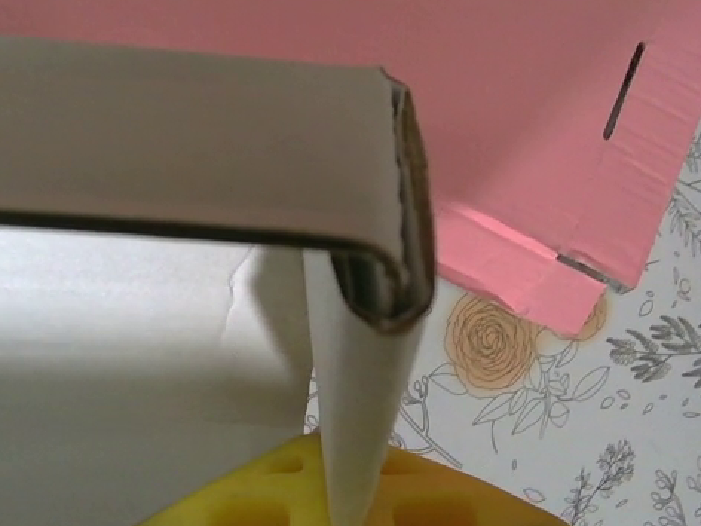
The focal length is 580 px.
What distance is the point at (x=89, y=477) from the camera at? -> Approx. 13.6cm
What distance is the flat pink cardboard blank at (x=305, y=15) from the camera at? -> Approx. 17.0cm
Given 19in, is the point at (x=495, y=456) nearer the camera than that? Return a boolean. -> True
